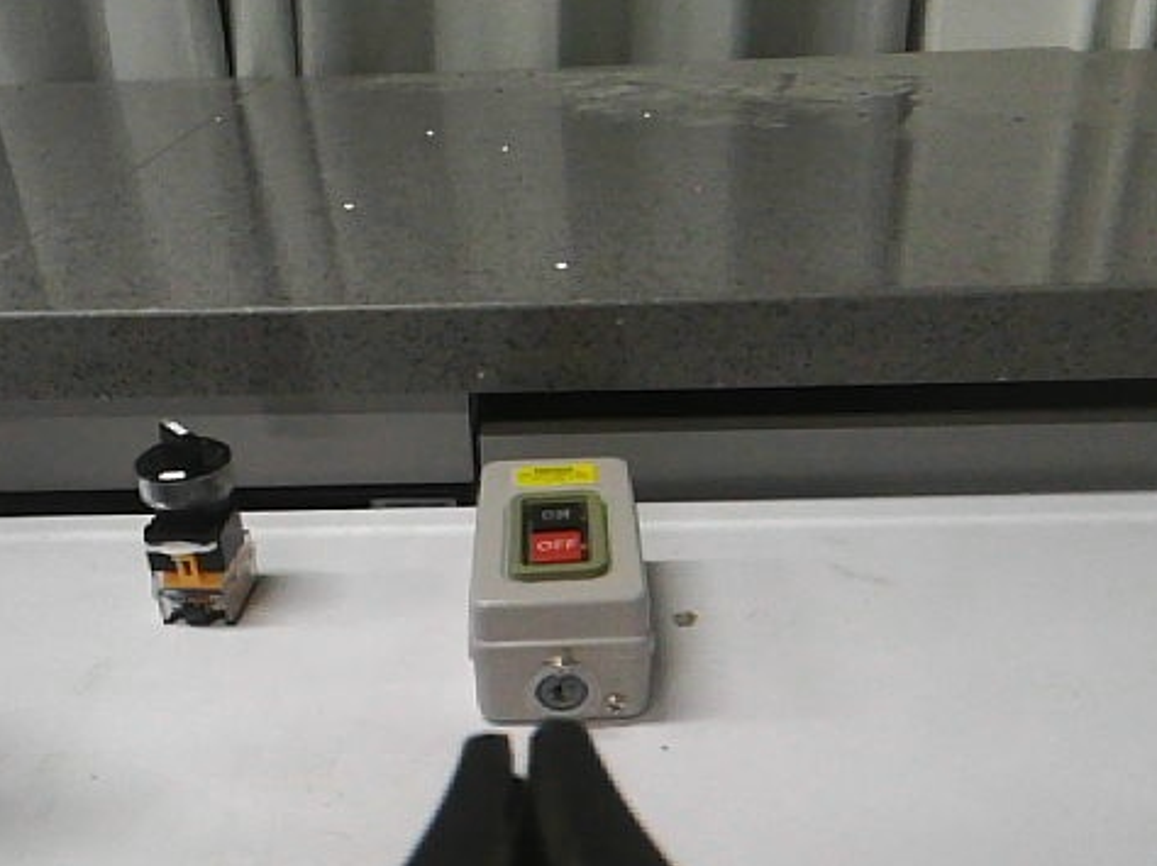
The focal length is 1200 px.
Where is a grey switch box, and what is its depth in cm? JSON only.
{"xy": [557, 586], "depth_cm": 38.3}
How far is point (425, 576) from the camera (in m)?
0.488
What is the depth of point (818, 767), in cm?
37.6
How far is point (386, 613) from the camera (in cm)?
46.5
